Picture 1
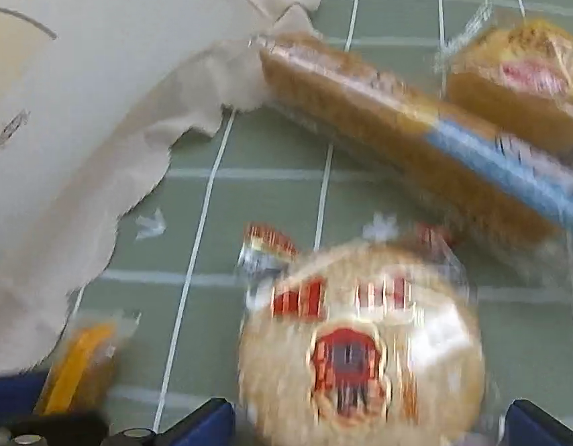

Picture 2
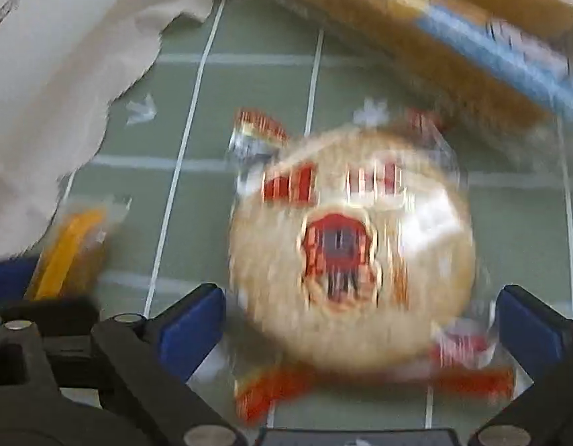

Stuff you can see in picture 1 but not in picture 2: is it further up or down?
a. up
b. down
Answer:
a. up
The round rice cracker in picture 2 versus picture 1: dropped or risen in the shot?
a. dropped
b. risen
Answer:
b. risen
